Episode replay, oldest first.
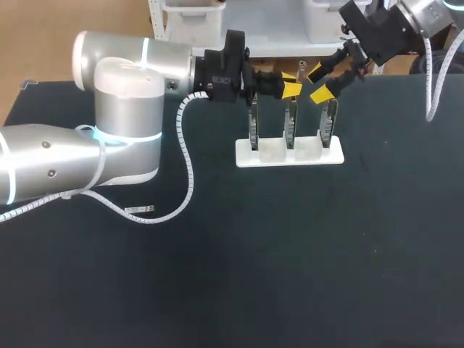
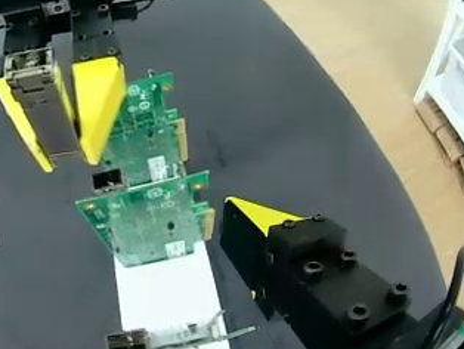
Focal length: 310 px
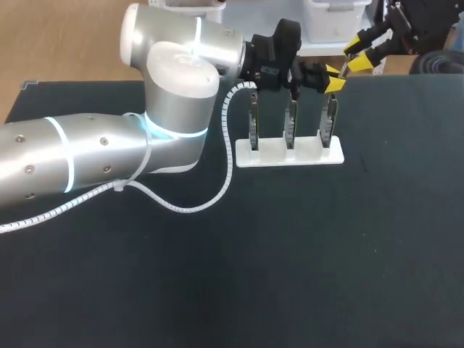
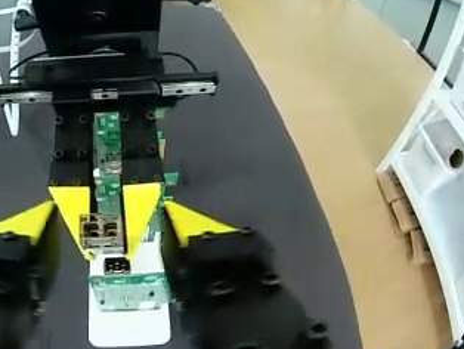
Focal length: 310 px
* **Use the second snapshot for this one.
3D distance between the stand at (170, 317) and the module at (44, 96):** 21.7 centimeters.
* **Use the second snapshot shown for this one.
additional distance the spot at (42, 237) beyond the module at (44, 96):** 18.5 centimeters.
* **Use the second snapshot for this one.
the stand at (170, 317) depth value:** 24.3 centimeters.
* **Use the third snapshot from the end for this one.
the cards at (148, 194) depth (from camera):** 14.8 centimeters.
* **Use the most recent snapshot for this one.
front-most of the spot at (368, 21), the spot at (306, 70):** The spot at (306, 70).
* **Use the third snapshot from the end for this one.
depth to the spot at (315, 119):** 36.4 centimeters.
